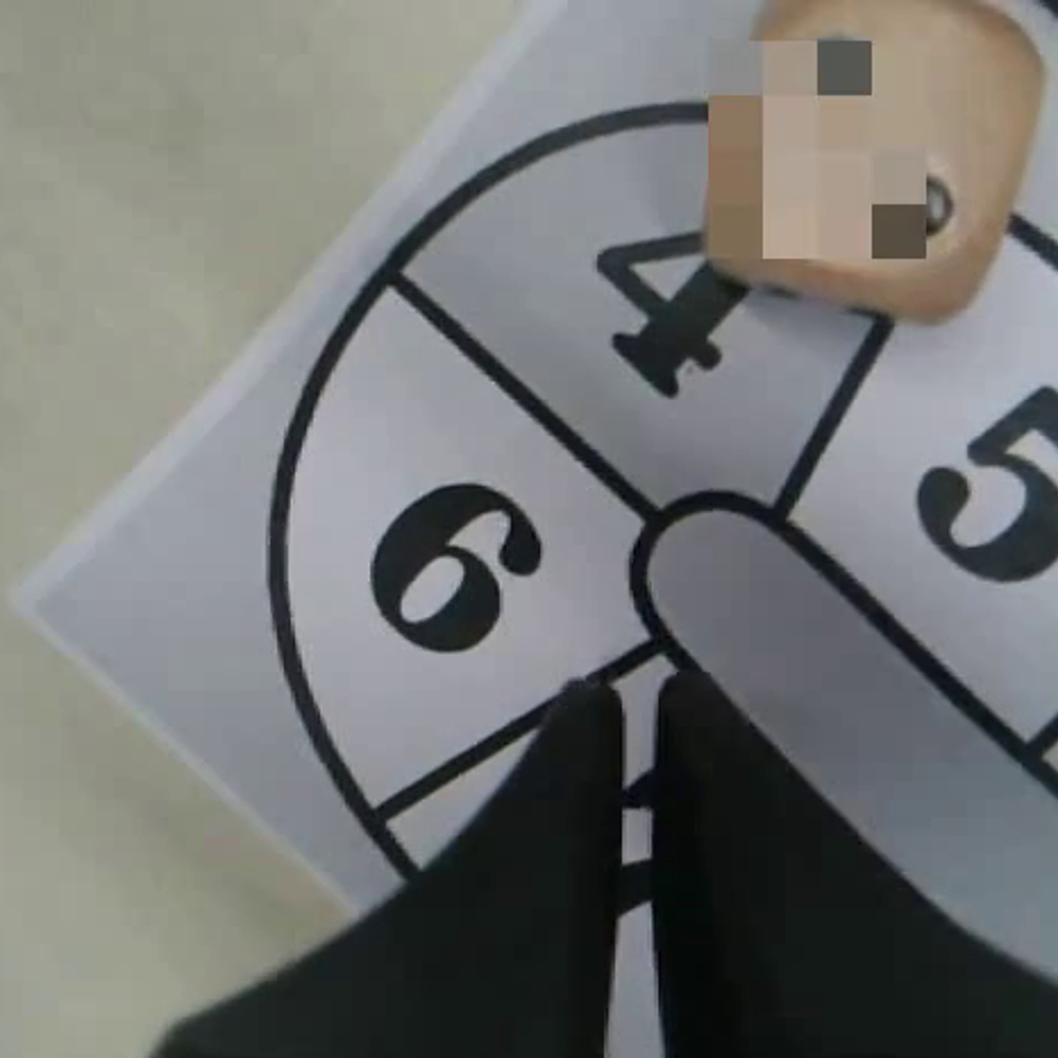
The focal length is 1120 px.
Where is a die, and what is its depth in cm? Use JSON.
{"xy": [872, 123], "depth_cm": 10.8}
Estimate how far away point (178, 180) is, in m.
0.149
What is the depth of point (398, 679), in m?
0.152
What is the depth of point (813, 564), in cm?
14.2
